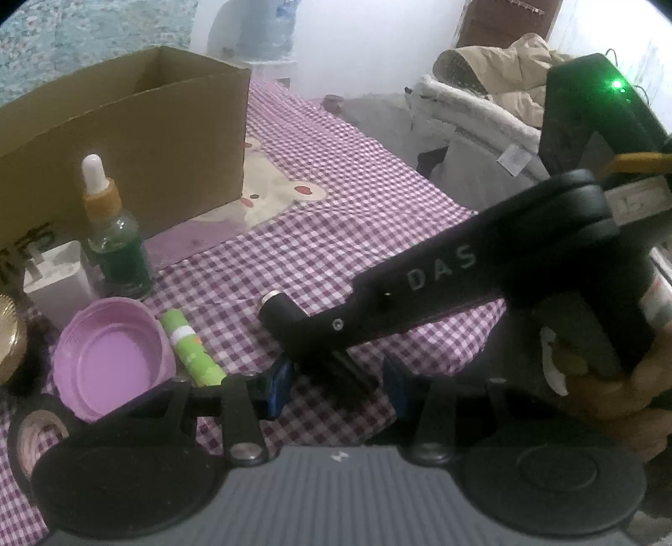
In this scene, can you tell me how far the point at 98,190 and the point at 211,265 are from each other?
104mm

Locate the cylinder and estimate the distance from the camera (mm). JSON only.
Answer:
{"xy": [280, 306], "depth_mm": 179}

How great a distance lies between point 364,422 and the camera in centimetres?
16.3

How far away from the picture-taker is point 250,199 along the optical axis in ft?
0.88

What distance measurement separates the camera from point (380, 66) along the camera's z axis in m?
1.89

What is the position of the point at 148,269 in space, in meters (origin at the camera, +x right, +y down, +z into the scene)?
(-0.122, -0.009, 0.178)

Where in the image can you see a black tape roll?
[38,428]

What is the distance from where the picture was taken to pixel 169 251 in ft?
0.70

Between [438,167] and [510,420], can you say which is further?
[438,167]

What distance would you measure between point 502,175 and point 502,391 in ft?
2.05

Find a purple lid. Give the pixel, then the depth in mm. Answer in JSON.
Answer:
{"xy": [110, 360], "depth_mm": 148}

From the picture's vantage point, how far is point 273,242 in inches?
9.41

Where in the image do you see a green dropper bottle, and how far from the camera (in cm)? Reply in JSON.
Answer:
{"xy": [117, 247], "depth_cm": 14.5}

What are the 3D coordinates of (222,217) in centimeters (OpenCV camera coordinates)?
(-9.5, -5.5, 24.7)

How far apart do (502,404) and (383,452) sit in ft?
0.13

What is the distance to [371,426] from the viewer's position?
163 mm

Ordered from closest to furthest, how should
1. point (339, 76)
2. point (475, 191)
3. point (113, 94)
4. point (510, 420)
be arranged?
point (510, 420), point (113, 94), point (475, 191), point (339, 76)

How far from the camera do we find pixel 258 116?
0.39 m

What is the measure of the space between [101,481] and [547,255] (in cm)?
11.3

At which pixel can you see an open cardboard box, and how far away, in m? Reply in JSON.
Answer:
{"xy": [126, 125], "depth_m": 0.142}

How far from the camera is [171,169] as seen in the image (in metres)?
0.19

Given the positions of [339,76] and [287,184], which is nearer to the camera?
[287,184]

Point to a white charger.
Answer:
[58, 281]
